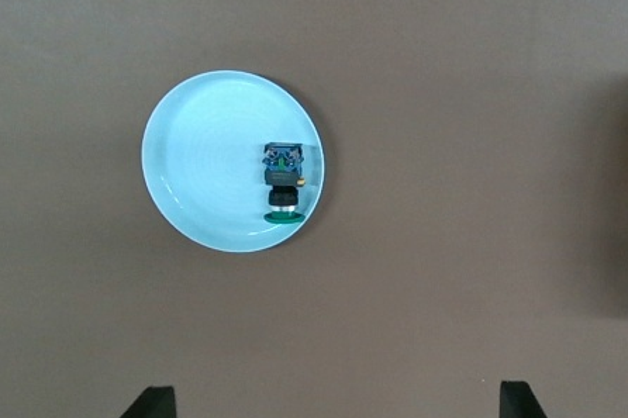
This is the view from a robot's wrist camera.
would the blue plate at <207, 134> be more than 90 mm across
yes
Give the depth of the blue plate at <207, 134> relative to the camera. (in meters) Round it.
0.56 m
